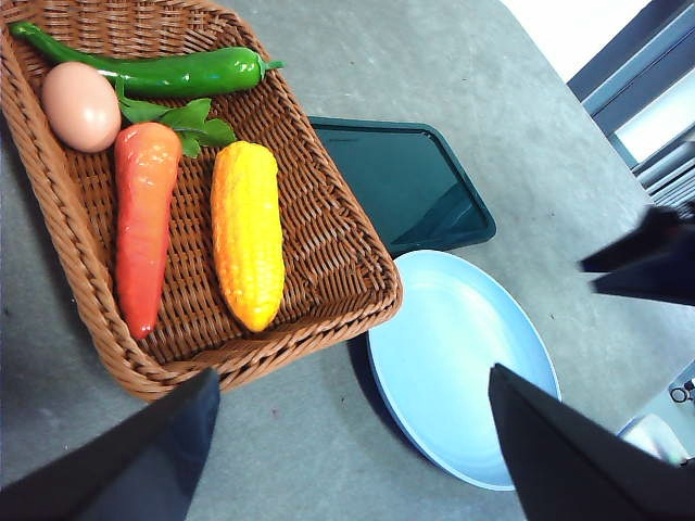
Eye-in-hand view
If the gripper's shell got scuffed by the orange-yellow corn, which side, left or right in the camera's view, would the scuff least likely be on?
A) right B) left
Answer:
A
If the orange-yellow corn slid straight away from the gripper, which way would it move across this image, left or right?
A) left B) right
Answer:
A
